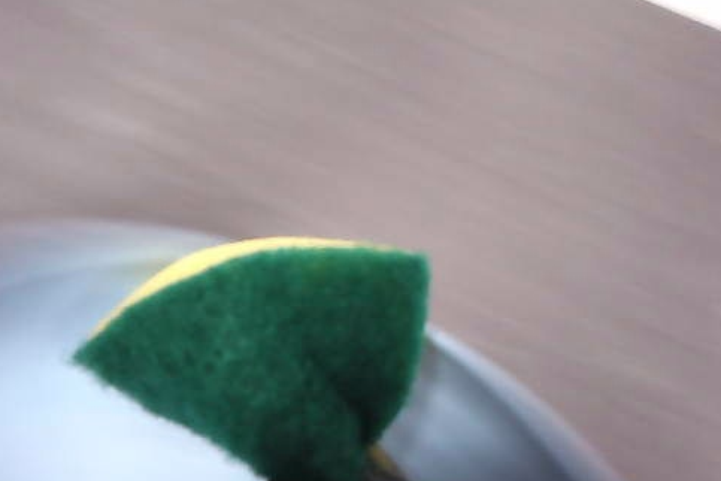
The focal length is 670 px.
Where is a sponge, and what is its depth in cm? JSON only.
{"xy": [276, 345], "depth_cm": 10.3}
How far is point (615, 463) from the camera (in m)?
0.33
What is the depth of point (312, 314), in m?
0.10
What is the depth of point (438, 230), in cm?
39.1
